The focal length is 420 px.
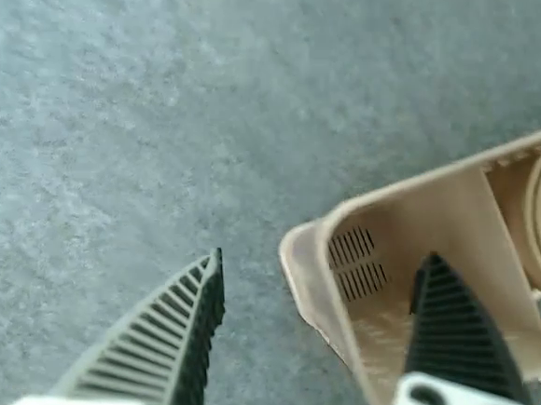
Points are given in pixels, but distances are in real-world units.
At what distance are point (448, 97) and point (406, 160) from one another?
0.054m

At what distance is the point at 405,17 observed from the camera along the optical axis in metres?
0.300

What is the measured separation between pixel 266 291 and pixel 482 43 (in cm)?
23.1

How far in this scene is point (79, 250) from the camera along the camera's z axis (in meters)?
0.279

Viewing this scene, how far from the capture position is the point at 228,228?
0.929ft

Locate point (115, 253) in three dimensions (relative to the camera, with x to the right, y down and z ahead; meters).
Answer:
(-0.103, 0.034, 0.277)

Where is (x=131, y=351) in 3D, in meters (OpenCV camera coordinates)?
(-0.030, 0.032, 0.089)

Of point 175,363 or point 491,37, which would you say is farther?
point 491,37

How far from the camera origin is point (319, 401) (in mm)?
281

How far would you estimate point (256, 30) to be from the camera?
293 mm

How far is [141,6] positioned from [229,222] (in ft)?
0.524

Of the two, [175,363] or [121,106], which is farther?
[121,106]

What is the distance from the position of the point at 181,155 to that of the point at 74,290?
0.114 meters

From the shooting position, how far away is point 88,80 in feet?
0.944

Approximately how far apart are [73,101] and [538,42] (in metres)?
0.327

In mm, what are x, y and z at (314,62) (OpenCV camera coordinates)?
(31, -97, 295)

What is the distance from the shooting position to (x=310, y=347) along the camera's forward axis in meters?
0.280

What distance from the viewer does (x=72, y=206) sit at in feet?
0.921

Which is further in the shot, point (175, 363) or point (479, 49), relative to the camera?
point (479, 49)

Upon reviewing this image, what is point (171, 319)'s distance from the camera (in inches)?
3.93

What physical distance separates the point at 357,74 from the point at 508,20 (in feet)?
0.378
